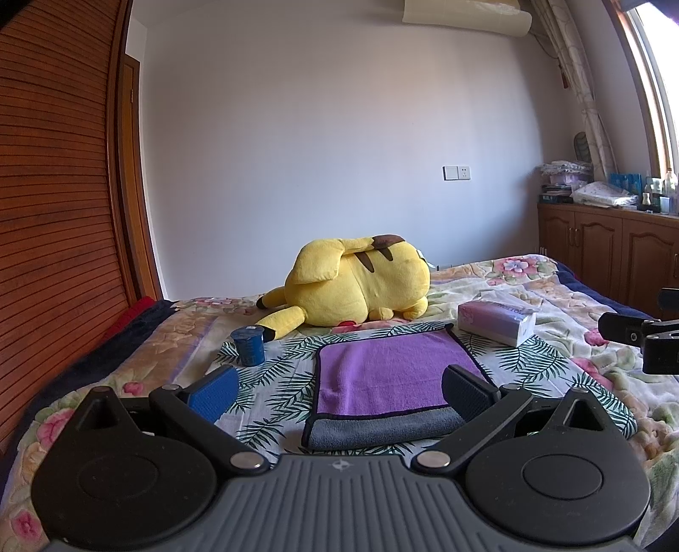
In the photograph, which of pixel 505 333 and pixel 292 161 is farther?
pixel 292 161

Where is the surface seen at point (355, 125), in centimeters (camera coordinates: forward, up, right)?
(156.3, 92.4, 7.0)

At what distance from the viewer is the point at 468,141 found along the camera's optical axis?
62.24 inches

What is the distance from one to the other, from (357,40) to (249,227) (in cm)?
130.0

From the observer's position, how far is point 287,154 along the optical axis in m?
1.602

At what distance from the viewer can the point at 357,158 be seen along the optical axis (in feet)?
5.296

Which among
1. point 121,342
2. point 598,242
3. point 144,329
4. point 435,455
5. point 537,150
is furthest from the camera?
point 537,150

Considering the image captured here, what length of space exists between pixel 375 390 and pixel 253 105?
169.9 centimetres

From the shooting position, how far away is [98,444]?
52 millimetres

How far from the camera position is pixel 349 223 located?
67.36 inches

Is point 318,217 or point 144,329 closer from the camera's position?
point 144,329

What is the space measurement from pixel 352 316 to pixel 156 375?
470mm

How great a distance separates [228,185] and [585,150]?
2207 mm

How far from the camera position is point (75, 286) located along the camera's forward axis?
1.862ft

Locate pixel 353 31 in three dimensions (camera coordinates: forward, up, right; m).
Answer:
(1.388, 1.551, 0.062)

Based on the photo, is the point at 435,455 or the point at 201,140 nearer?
the point at 435,455

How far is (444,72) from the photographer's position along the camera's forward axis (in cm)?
146.4

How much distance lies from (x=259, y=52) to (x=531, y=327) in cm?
192.6

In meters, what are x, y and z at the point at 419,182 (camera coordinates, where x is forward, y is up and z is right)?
(1.650, 0.621, 0.429)

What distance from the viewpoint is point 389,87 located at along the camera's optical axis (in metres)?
1.499

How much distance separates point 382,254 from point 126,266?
750 mm

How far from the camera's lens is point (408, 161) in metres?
1.621

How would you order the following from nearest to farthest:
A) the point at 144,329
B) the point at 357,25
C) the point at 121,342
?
the point at 121,342
the point at 144,329
the point at 357,25
